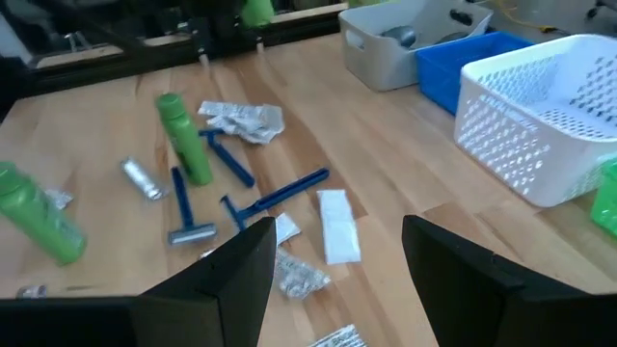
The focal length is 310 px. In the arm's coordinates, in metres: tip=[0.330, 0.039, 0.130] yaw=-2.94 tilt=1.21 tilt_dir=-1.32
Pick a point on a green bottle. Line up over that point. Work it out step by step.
Green bottle: at (26, 206)
Spot straight below the gripper: below the picture
Gap right in the picture ≈ -0.233 m
Gap up in the picture ≈ 0.084 m
Picture right, in the arm's axes = (cos(yaw), sin(yaw)) = (cos(-2.94), sin(-2.94)) = (-0.980, -0.200)
Picture up, in the arm's axes = (-sin(yaw), cos(yaw)) = (0.200, -0.980)
Move = gap right * picture right + gap up * picture up = -0.233 * (-0.980, -0.200) + 0.084 * (0.200, -0.980) = (0.245, -0.036) m
Target = tip + move = (0.330, 0.039) + (0.245, -0.036) = (0.575, 0.003) m
Length of the move = sqrt(0.245^2 + (-0.036)^2) = 0.248 m
Lined up before the move (within 0.02 m)? 0.248 >= 0.02, so no
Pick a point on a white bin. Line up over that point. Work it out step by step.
White bin: at (536, 129)
Spot straight below the gripper: below the picture
Gap right in the picture ≈ 0.162 m
Gap up in the picture ≈ 0.143 m
Picture right, in the arm's axes = (cos(yaw), sin(yaw)) = (cos(-2.94), sin(-2.94)) = (-0.980, -0.200)
Picture up, in the arm's axes = (-sin(yaw), cos(yaw)) = (0.200, -0.980)
Move = gap right * picture right + gap up * picture up = 0.162 * (-0.980, -0.200) + 0.143 * (0.200, -0.980) = (-0.130, -0.173) m
Target = tip + move = (0.330, 0.039) + (-0.130, -0.173) = (0.200, -0.134) m
Length of the move = sqrt((-0.130)^2 + (-0.173)^2) = 0.216 m
Lined up before the move (within 0.02 m)? 0.216 >= 0.02, so no
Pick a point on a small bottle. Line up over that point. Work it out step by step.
Small bottle: at (178, 124)
Spot straight below the gripper: below the picture
Gap right in the picture ≈ -0.144 m
Gap up in the picture ≈ 0.174 m
Picture right, in the arm's axes = (cos(yaw), sin(yaw)) = (cos(-2.94), sin(-2.94)) = (-0.980, -0.200)
Picture up, in the arm's axes = (-sin(yaw), cos(yaw)) = (0.200, -0.980)
Move = gap right * picture right + gap up * picture up = -0.144 * (-0.980, -0.200) + 0.174 * (0.200, -0.980) = (0.176, -0.142) m
Target = tip + move = (0.330, 0.039) + (0.176, -0.142) = (0.506, -0.103) m
Length of the move = sqrt(0.176^2 + (-0.142)^2) = 0.226 m
Lined up before the move (within 0.02 m)? 0.226 >= 0.02, so no
